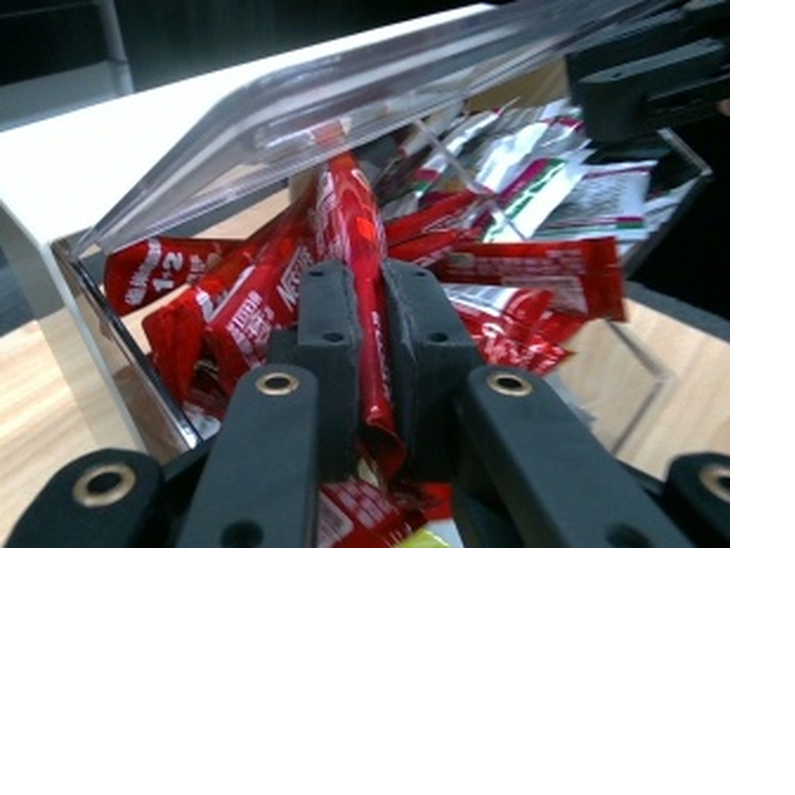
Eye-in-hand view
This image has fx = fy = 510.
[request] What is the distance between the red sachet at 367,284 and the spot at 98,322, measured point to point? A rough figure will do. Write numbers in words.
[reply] Six centimetres
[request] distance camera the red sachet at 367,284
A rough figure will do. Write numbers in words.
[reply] Ten centimetres
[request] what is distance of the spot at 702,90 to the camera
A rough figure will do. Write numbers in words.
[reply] Seventeen centimetres
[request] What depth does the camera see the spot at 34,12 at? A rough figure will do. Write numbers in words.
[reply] One hundred fifty-five centimetres
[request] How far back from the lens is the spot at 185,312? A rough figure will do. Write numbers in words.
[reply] Twelve centimetres
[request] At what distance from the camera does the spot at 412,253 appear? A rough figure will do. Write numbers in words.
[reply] Fifteen centimetres
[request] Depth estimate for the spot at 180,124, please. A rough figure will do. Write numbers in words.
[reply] Fifteen centimetres
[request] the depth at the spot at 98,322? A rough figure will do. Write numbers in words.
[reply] Eleven centimetres
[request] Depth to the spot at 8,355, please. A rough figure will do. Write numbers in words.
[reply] Thirty-eight centimetres
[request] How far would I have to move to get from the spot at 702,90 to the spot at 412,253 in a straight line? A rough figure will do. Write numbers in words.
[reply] Eleven centimetres
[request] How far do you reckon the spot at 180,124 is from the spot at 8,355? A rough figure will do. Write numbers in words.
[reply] Thirty-four centimetres
